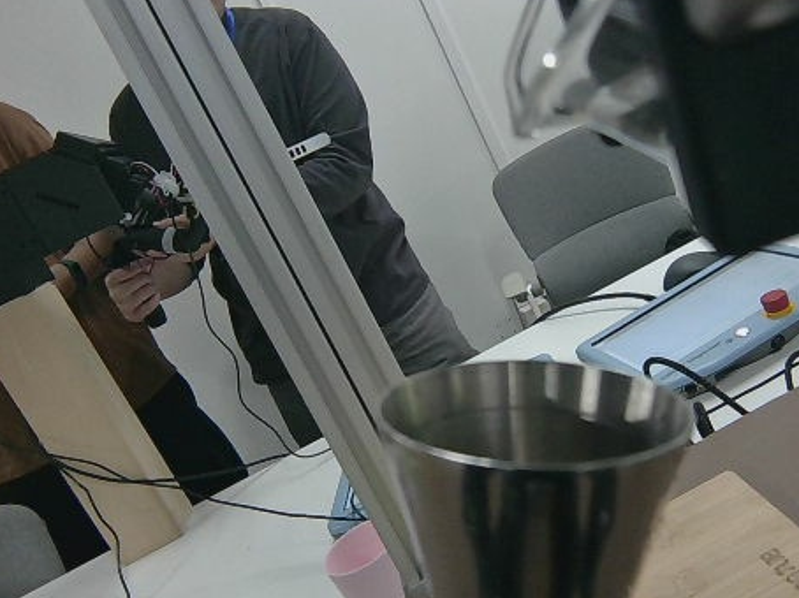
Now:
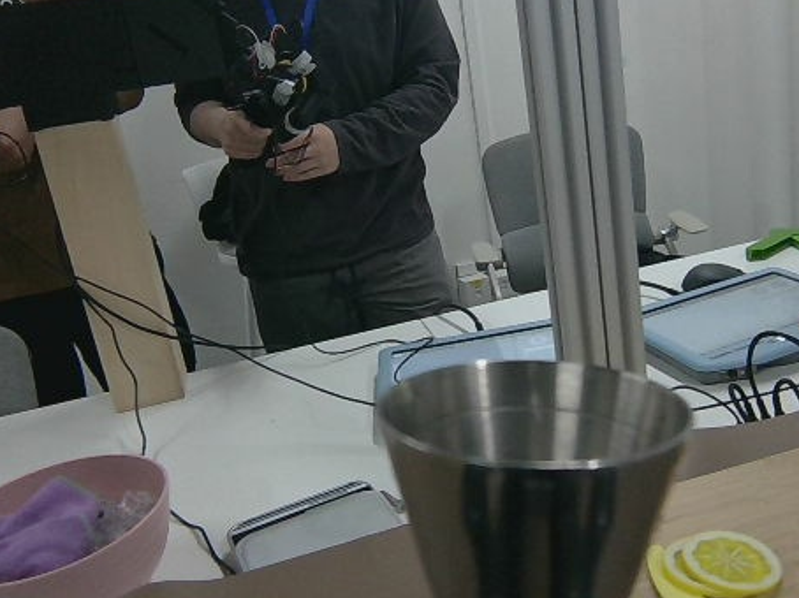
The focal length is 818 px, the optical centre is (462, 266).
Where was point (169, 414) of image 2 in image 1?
[163, 559]
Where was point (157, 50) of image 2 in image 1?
[51, 216]
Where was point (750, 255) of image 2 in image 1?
hidden
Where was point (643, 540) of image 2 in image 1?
on the gripper
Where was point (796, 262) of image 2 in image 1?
hidden
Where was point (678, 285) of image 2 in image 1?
[658, 288]
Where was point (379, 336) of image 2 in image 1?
hidden
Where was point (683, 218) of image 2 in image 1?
hidden
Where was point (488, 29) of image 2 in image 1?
[474, 56]
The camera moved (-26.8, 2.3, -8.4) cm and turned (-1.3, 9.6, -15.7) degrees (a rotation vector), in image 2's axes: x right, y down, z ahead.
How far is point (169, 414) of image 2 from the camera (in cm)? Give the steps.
Match in image 1: (163, 559)
Lens distortion: small
With the camera's turn undone = (163, 559) rotated by (1.3, -9.6, 15.7) degrees = (-74, 445)
Shift in x = -74 - 169 = -243 px
Pixels from centre = -74 - 462 = -536 px
Depth = (focal length · move right - pixels from centre · move ahead) / shift = (818 · (-26.8) - (-536) · (-8.4)) / (-243) = (-21922.4 - 4502.4) / (-243) = -26424.8 / (-243) = 108.7 cm
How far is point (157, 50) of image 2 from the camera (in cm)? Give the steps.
Match in image 1: (51, 216)
Lens distortion: small
With the camera's turn undone = (51, 216) rotated by (1.3, -9.6, 15.7) degrees = (-102, 50)
Shift in x = -102 - 157 = -259 px
Pixels from centre = -102 - 462 = -564 px
Depth = (focal length · move right - pixels from centre · move ahead) / shift = (818 · (-26.8) - (-564) · (-8.4)) / (-259) = (-21922.4 - 4737.6) / (-259) = -26660 / (-259) = 102.9 cm
